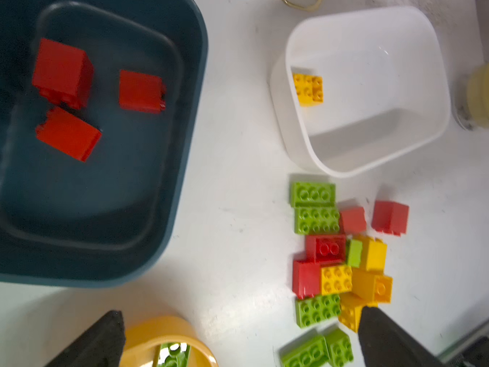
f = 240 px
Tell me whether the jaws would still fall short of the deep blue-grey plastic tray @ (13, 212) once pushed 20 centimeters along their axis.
No.

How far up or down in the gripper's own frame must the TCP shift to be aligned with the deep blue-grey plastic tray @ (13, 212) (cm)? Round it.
Down by 3 centimeters.

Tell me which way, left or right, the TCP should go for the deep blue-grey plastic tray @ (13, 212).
Left.

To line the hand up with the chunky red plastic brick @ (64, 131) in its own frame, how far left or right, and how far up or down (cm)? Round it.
Left by 16 centimeters; up by 3 centimeters.

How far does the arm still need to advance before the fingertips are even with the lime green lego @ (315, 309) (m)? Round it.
0.15 meters.

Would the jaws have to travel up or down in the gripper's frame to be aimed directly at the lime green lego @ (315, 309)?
Down.

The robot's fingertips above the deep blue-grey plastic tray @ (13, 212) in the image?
No.

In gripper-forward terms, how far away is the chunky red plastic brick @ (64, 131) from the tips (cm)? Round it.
16 centimeters.

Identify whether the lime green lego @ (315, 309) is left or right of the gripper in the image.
Right.

